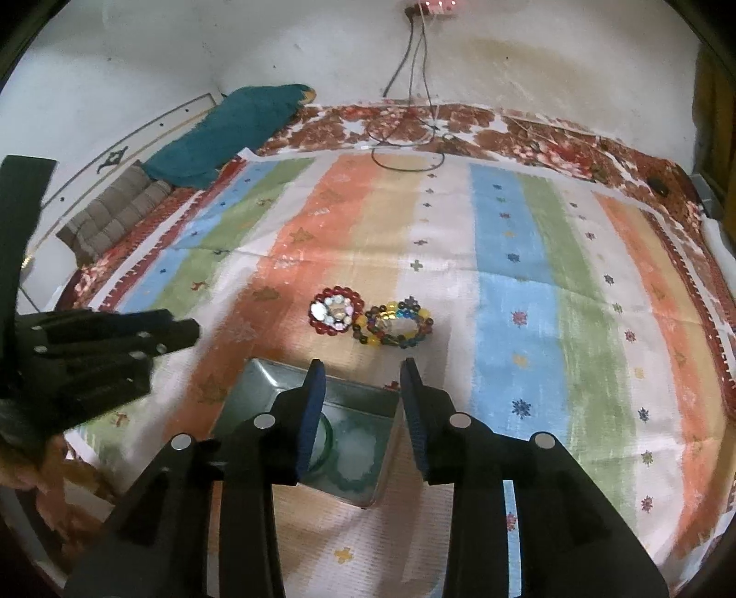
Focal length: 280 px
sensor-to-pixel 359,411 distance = 24.6 cm
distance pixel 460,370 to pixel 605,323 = 23.1 cm
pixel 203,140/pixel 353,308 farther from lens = Pixel 203,140
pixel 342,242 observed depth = 41.9 cm
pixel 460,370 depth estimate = 26.9 cm
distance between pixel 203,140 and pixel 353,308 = 78.4 cm
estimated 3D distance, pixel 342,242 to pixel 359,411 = 25.8 cm
